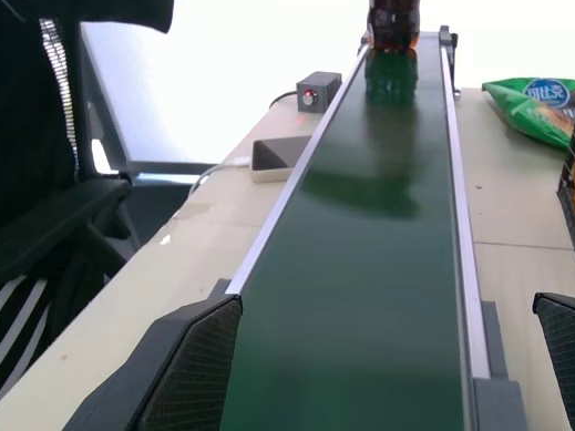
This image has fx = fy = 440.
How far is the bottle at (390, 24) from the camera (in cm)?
51.6
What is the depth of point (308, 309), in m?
0.161
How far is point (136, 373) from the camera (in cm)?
6.4
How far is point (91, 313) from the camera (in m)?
0.271
